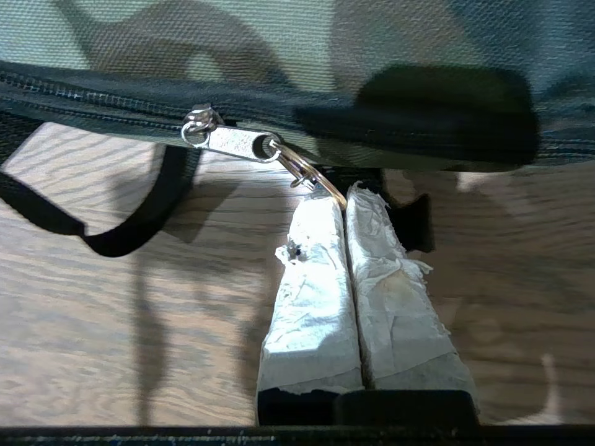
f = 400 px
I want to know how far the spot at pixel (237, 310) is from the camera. roughly 30.9 cm
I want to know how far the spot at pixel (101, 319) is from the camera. roughly 32.5 cm
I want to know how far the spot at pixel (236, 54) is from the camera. roughly 10.7 cm
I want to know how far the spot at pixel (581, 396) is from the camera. roughly 29.2 cm
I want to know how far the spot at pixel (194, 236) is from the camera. roughly 29.8 cm
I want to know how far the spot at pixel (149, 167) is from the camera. roughly 28.9 cm
